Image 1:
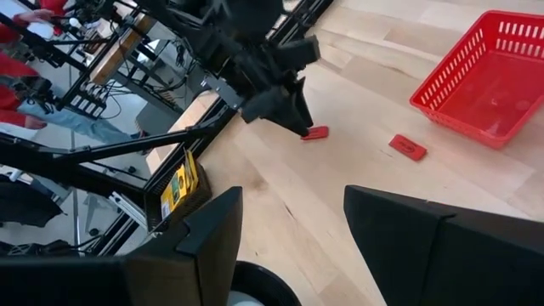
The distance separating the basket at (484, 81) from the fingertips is 386 millimeters.
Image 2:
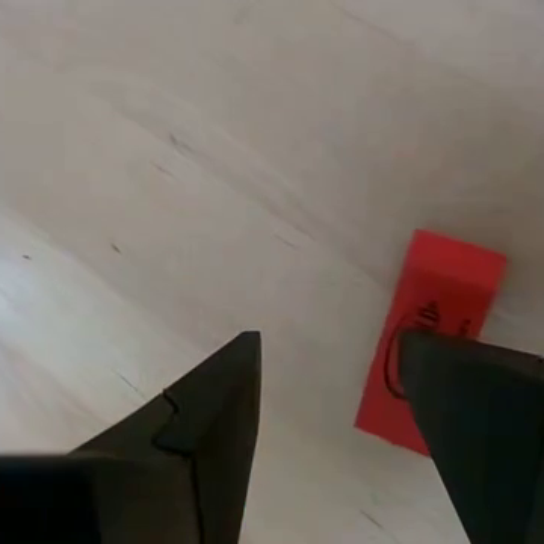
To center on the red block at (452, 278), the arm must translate right.
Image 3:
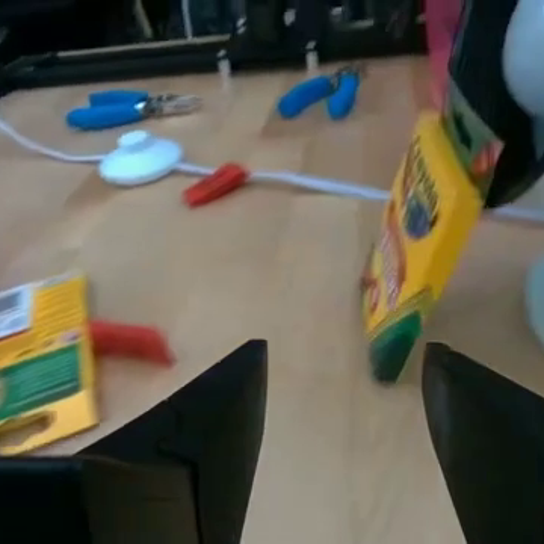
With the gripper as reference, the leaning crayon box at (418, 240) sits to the right.
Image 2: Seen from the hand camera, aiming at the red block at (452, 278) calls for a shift up.
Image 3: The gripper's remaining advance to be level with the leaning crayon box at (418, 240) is 88 millimeters.
